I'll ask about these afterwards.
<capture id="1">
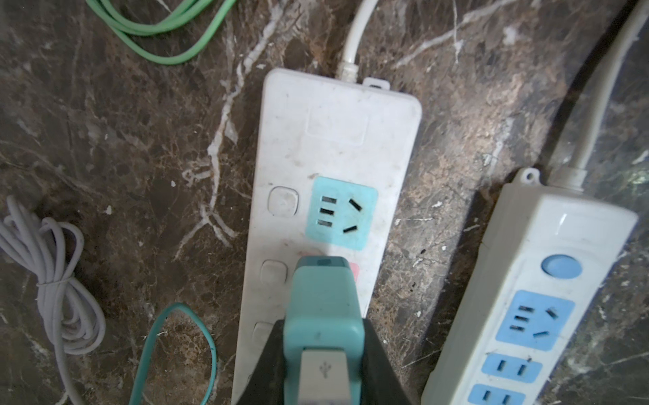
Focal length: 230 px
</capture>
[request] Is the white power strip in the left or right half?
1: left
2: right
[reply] 2: right
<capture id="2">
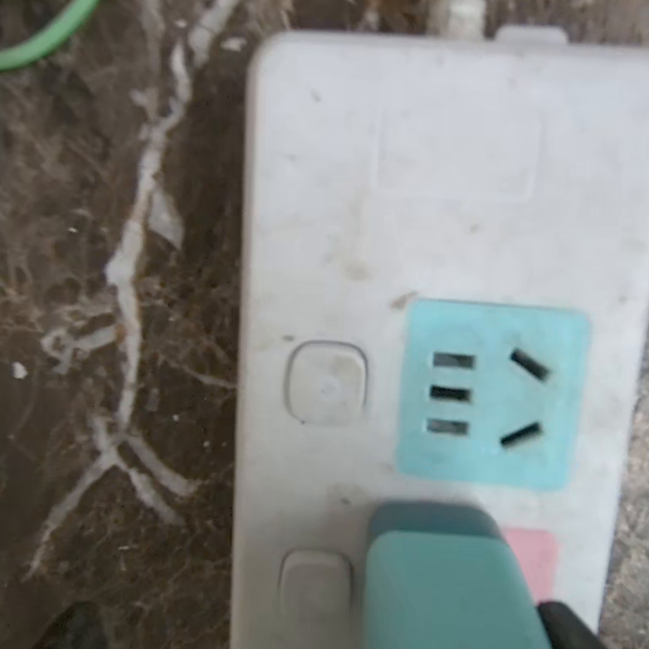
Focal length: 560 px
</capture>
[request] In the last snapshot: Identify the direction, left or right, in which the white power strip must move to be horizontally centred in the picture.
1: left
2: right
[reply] 1: left
